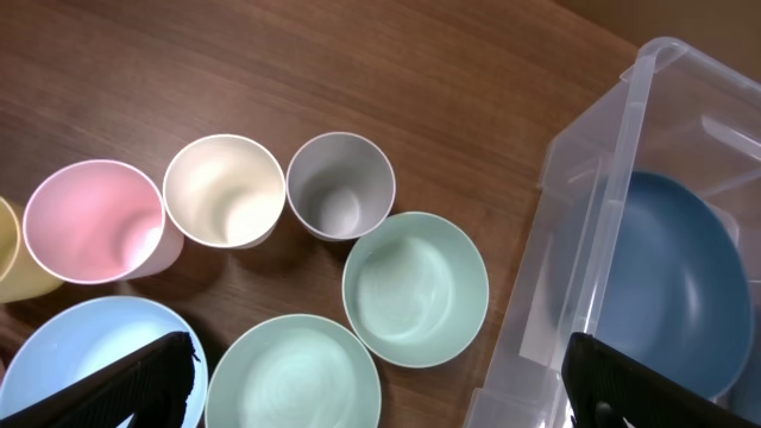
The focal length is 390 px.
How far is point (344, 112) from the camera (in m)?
0.374
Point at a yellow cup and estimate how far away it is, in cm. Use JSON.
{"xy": [27, 281], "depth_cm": 23.7}
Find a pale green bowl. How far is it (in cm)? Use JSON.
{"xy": [294, 379], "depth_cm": 30.9}
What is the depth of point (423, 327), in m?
0.338
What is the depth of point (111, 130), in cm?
32.9
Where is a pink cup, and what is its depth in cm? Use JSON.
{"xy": [104, 238], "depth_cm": 29.0}
